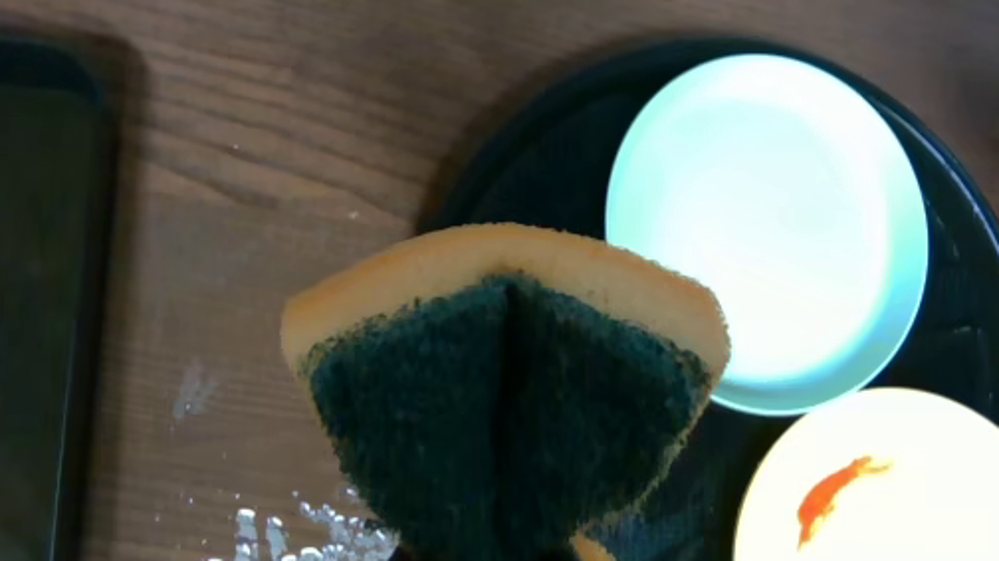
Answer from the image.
- Jaw opening for the sponge? Report lengths in millimetres. A rough figure will do. Number only.
= 39
- How much distance separates the camera from the sponge? Report lengths in millimetres. A rough figure will do. Number only.
= 69
